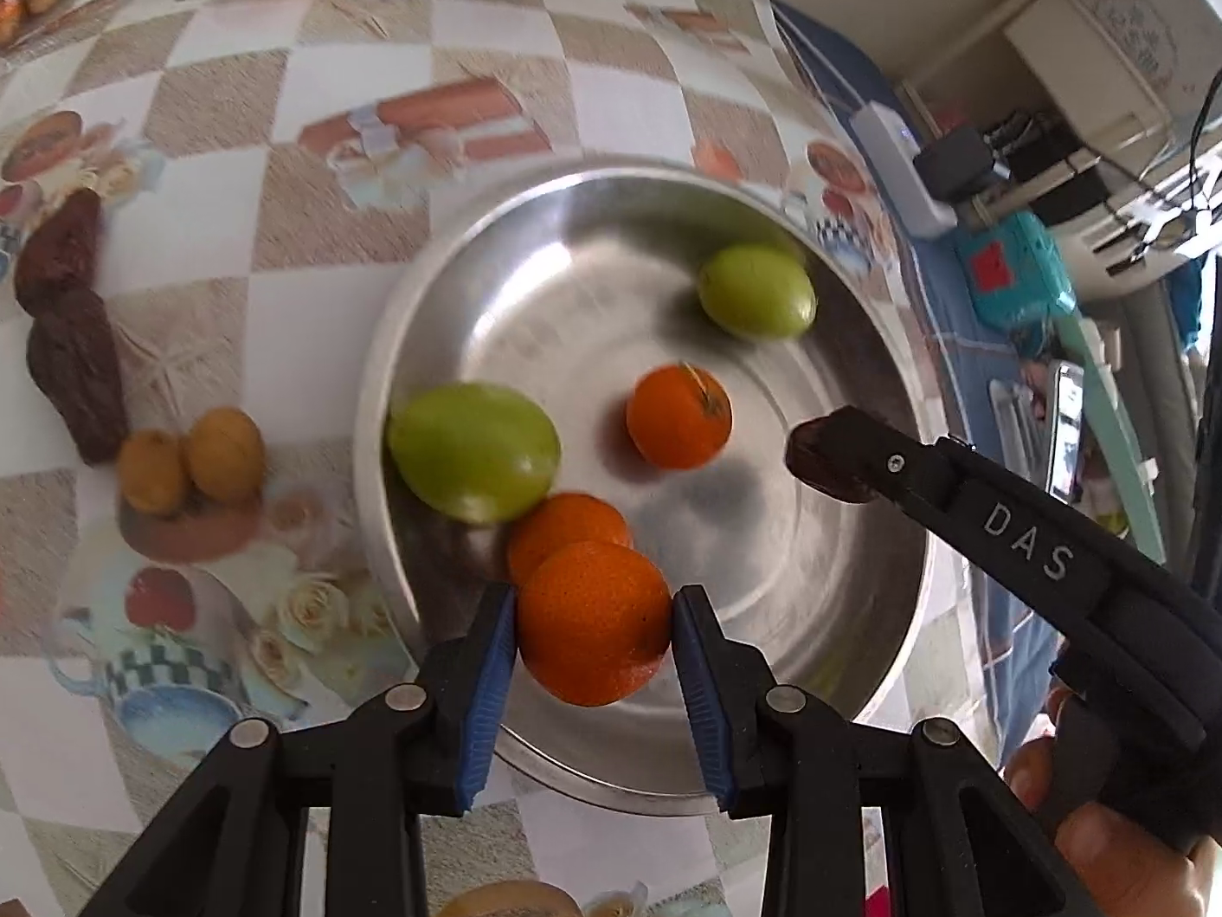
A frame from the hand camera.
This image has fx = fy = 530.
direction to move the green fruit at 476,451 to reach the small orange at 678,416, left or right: right
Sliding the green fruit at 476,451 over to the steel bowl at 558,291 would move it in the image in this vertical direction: up.
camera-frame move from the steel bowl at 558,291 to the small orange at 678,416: 4 centimeters to the right, 5 centimeters down and 2 centimeters back
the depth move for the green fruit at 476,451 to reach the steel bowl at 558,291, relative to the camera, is farther
